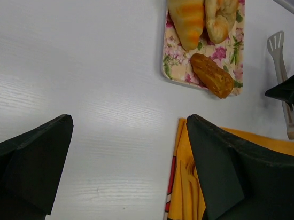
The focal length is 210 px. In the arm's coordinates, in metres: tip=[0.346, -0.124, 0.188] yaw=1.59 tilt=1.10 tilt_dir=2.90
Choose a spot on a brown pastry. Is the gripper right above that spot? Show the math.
Brown pastry: at (212, 74)
Going straight down, the gripper lands at: (78, 122)
Error right in the picture ~ 0.236 m
Error up in the picture ~ 0.088 m
Picture right, in the arm's axes = (cos(yaw), sin(yaw)) = (cos(1.59), sin(1.59)) = (-0.019, 1.000)
Picture up, in the arm's axes = (-sin(yaw), cos(yaw)) = (-1.000, -0.019)
Move = error right * picture right + error up * picture up = 0.236 * (-0.019, 1.000) + 0.088 * (-1.000, -0.019) = (-0.092, 0.234) m
Goal = tip + move = (0.346, -0.124) + (-0.092, 0.234) = (0.254, 0.110) m
Distance to move = sqrt((-0.092)**2 + 0.234**2) = 0.251 m
Lined up (within 0.02 m)? 0.251 >= 0.02, so no
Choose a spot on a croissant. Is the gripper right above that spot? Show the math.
Croissant: at (186, 5)
Going straight down, the gripper lands at: (78, 122)
Error right in the picture ~ 0.162 m
Error up in the picture ~ 0.197 m
Picture right, in the arm's axes = (cos(yaw), sin(yaw)) = (cos(1.59), sin(1.59)) = (-0.019, 1.000)
Picture up, in the arm's axes = (-sin(yaw), cos(yaw)) = (-1.000, -0.019)
Move = error right * picture right + error up * picture up = 0.162 * (-0.019, 1.000) + 0.197 * (-1.000, -0.019) = (-0.200, 0.158) m
Goal = tip + move = (0.346, -0.124) + (-0.200, 0.158) = (0.146, 0.034) m
Distance to move = sqrt((-0.200)**2 + 0.158**2) = 0.255 m
Lined up (within 0.02 m)? 0.255 >= 0.02, so no
